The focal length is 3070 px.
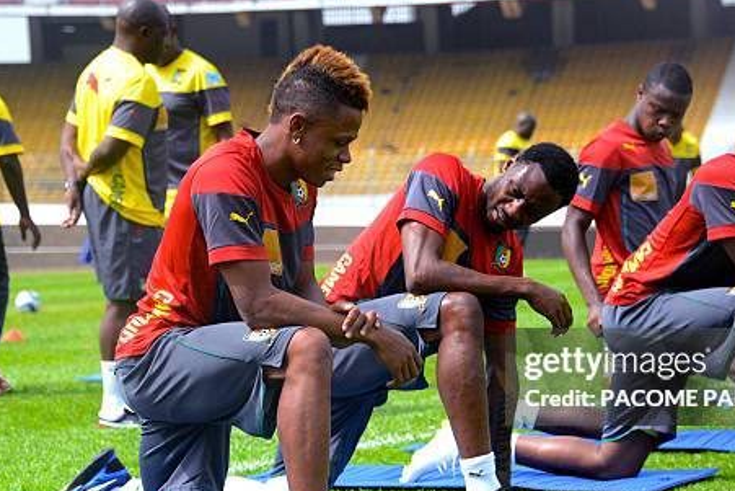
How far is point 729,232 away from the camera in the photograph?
12.6m

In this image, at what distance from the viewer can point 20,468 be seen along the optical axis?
47.9 feet

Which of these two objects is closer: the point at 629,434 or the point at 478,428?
the point at 478,428

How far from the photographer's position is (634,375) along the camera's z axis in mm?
13472

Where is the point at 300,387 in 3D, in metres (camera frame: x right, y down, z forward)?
(-0.19, 0.40, 8.58)

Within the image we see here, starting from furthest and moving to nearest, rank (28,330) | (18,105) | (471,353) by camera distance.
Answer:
(18,105)
(28,330)
(471,353)

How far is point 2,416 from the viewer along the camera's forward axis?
18.7 metres

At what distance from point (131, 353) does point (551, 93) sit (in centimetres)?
6452

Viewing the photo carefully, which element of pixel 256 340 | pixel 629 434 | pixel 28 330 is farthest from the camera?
pixel 28 330

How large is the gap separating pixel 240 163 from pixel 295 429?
1022 mm

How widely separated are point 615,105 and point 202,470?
6181cm

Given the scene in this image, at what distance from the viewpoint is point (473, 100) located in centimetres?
7456

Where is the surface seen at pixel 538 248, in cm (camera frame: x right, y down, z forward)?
(297, 6, 5327)

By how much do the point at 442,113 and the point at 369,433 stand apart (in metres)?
57.0

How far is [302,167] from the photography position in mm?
9287

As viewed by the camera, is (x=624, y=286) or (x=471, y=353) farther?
(x=624, y=286)

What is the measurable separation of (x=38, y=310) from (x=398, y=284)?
25.8m

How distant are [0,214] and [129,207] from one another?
4655 centimetres

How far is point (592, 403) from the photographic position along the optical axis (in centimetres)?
1421

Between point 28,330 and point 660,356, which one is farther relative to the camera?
point 28,330

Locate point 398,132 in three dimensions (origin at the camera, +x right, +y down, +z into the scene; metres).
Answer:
(0.74, -2.68, 73.27)

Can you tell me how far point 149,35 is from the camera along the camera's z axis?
1786 cm

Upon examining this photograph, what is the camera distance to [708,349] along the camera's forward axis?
515 inches
